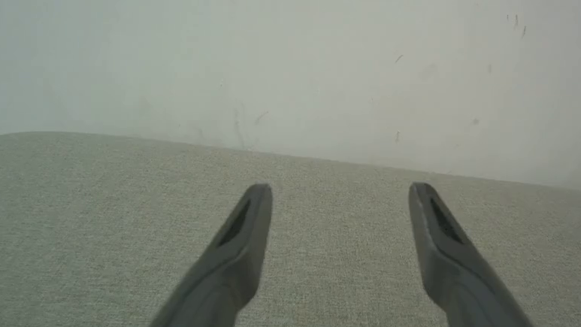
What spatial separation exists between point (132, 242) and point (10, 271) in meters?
0.074

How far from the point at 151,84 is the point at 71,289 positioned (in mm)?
401

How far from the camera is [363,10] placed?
50.9 cm

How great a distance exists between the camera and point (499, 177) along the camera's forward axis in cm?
62.8

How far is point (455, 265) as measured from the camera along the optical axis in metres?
0.069

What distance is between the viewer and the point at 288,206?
1.174 feet

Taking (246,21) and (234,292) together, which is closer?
(234,292)

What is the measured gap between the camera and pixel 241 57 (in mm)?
564

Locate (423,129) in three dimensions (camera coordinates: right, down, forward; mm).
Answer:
(220, -56, 594)

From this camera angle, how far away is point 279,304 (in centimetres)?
25.5

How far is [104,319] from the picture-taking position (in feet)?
0.785

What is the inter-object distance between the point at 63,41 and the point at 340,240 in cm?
51.4

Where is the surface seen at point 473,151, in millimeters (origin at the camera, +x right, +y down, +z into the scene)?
(316, -19, 606)

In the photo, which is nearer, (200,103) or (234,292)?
(234,292)

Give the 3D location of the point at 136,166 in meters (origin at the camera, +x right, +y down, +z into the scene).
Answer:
(-0.161, 0.003, 0.422)

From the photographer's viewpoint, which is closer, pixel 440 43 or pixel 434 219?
pixel 434 219

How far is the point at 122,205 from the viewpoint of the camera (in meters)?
0.353

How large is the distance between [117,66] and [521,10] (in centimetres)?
60.7

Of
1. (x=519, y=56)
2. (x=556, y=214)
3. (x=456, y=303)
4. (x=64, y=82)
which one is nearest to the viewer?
(x=456, y=303)

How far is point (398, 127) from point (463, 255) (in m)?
0.551

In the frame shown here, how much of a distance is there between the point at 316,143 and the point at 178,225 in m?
0.337

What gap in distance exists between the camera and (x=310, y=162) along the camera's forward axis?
44.6cm

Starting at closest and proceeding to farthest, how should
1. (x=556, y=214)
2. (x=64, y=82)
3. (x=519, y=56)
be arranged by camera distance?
(x=556, y=214) < (x=519, y=56) < (x=64, y=82)
